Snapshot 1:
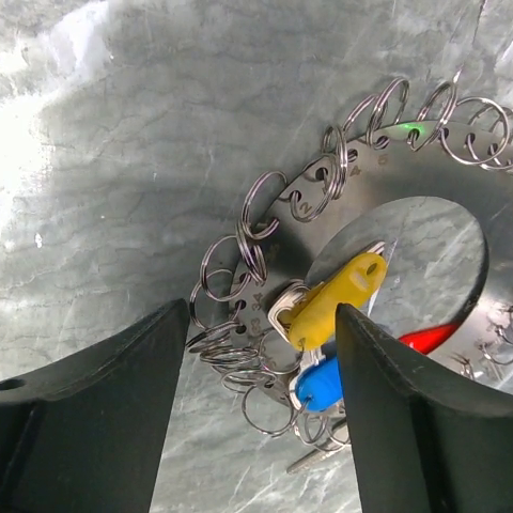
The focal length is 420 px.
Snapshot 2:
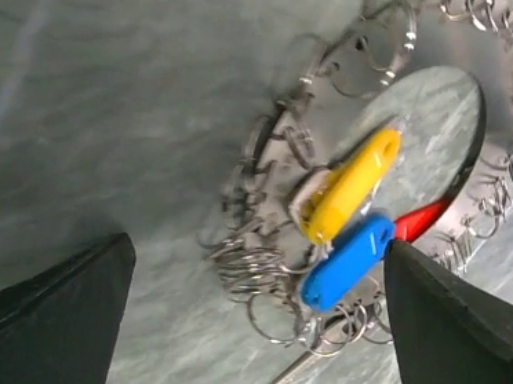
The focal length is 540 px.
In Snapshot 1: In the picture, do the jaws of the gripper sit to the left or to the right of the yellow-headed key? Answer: left
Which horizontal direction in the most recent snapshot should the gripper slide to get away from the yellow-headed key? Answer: left
